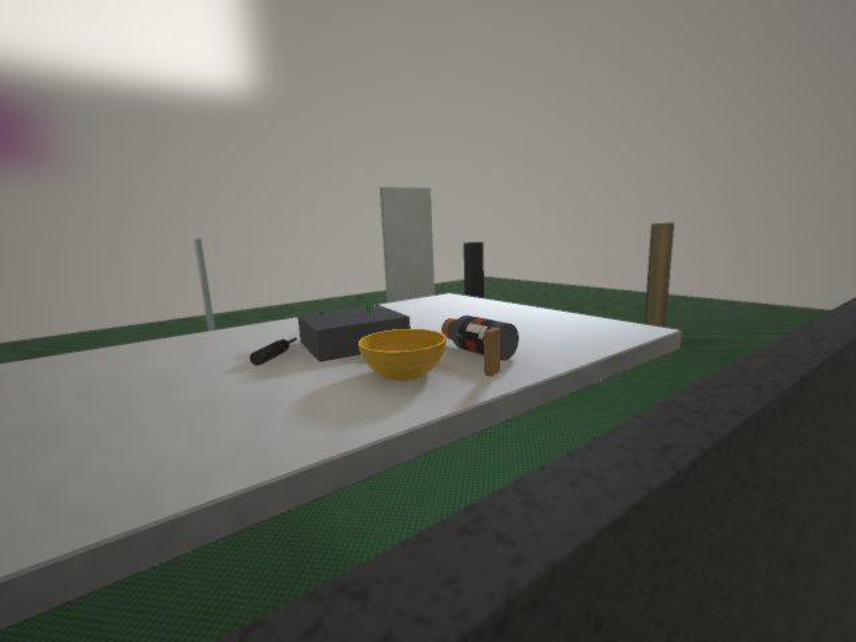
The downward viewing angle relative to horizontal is 13 degrees.
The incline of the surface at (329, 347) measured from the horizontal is 90 degrees.
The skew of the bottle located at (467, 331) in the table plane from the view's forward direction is 38 degrees.
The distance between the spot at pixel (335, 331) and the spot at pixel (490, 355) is 21cm.
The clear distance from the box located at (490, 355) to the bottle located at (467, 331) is 2cm.
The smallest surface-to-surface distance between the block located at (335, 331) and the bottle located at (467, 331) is 5cm.
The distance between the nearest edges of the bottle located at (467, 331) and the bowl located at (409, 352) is 5cm.
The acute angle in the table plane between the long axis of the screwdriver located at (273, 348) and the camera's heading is 13 degrees.
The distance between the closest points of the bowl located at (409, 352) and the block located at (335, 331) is 5cm.
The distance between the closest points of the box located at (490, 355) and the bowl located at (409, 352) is 4cm.
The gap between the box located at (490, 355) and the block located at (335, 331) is 16cm.
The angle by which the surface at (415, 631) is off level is 0 degrees.
